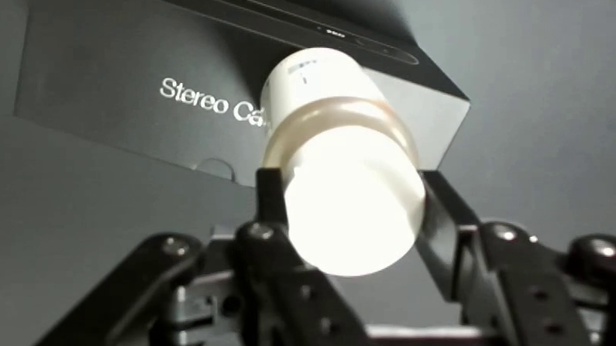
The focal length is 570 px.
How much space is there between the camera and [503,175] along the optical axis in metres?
0.404

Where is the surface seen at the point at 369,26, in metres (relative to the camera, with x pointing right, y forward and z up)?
(0.037, 0.349, 0.090)

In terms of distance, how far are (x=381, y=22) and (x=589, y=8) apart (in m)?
0.122

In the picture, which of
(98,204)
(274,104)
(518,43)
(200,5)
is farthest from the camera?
(98,204)

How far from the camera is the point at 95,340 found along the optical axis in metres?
0.090

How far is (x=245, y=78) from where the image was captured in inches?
9.97

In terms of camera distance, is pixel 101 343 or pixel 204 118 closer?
pixel 101 343

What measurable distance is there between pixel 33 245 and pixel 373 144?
1.114 feet

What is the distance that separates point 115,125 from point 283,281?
18.3 cm

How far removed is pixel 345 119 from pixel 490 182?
10.26 inches

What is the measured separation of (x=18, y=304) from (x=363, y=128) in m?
0.381

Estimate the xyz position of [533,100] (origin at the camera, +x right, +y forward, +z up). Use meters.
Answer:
(0.143, 0.379, 0.047)

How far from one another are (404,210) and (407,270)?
29.0cm

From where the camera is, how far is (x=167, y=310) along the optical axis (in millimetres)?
105

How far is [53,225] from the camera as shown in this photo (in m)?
0.403

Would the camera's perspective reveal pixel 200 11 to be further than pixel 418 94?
No

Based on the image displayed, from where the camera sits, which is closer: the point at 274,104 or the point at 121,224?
the point at 274,104

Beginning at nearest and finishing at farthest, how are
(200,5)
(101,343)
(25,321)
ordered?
(101,343), (200,5), (25,321)

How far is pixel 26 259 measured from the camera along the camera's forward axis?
16.36 inches

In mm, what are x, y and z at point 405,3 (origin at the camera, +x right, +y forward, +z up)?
(58, 344, 102)

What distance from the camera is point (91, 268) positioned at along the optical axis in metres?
0.422

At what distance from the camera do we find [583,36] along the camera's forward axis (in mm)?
361

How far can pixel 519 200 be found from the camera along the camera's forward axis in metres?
0.415
